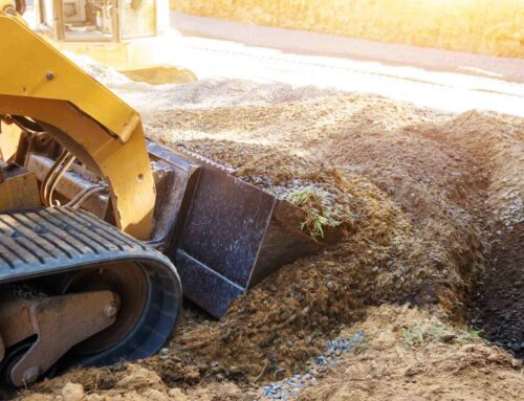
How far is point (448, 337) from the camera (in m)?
3.373
